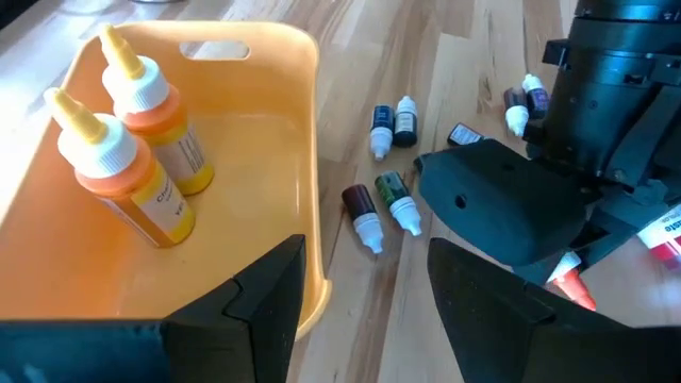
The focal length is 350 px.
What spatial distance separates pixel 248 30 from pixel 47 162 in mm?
140

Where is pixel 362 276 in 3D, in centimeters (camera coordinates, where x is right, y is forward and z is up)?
(1.3, 22.6, -5.4)

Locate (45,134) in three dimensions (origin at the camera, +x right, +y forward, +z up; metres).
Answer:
(-0.152, 0.174, 0.031)

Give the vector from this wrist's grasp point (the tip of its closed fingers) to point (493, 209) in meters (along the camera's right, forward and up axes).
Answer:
(0.050, 0.027, 0.013)

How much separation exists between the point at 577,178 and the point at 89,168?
22.5 cm

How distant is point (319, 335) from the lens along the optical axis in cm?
20.7

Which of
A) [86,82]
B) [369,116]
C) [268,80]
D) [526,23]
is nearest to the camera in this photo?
[86,82]

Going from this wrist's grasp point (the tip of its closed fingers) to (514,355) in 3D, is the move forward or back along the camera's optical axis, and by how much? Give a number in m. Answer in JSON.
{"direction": "back", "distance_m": 0.045}

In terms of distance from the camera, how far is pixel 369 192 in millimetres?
259

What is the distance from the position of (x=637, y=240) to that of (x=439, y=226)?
0.146m

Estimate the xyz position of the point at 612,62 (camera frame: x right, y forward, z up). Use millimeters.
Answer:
(110, 139, 54)

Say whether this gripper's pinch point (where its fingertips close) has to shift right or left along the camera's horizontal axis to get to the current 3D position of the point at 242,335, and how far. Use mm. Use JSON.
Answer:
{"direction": "left", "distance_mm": 26}

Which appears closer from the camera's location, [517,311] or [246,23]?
[517,311]

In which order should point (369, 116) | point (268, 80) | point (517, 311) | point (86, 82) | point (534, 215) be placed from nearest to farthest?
1. point (517, 311)
2. point (534, 215)
3. point (86, 82)
4. point (268, 80)
5. point (369, 116)

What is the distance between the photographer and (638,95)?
136 mm

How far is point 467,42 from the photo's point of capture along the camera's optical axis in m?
0.359

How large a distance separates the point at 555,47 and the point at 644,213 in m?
0.088

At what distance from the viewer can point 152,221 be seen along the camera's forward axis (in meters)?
0.194

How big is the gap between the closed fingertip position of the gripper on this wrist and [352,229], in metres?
0.134

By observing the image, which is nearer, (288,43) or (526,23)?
(288,43)

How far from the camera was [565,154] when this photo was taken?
6.50 inches

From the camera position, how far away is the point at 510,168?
0.150m

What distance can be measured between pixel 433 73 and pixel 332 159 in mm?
142

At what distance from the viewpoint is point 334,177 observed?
265 mm

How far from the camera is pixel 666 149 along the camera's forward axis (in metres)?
0.130

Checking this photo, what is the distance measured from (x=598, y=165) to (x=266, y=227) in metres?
0.192

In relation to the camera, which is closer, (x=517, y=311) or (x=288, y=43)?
(x=517, y=311)
